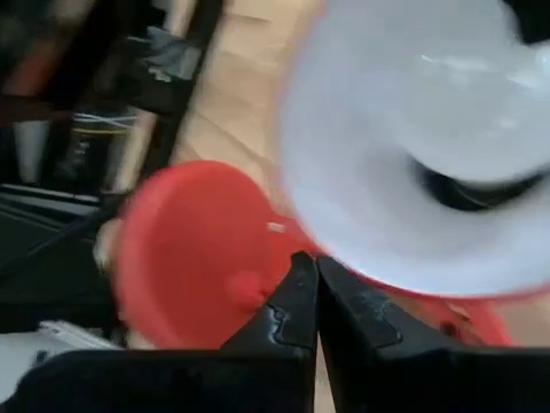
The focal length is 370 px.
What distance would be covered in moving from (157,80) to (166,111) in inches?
1.65

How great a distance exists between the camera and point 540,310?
184 mm

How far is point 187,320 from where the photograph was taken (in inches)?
8.70

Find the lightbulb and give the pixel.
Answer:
(458, 79)

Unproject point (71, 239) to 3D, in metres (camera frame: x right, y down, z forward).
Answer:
(-0.283, 0.046, 0.517)

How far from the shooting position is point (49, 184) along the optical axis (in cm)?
296.8

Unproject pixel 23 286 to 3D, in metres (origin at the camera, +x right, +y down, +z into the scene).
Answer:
(-0.358, 0.114, 0.527)

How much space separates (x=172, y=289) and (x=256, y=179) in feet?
0.606

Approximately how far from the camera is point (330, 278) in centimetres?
8.7

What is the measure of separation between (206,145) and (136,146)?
0.727 feet

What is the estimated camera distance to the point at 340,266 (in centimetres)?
9.6

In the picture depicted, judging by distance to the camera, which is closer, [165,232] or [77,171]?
[165,232]

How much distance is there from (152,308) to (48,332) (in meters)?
0.447

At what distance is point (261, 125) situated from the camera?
390 millimetres

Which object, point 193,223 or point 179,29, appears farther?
point 179,29

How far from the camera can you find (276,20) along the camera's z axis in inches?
15.66

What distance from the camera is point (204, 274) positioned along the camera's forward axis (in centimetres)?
23.3

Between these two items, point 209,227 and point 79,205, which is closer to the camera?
point 209,227
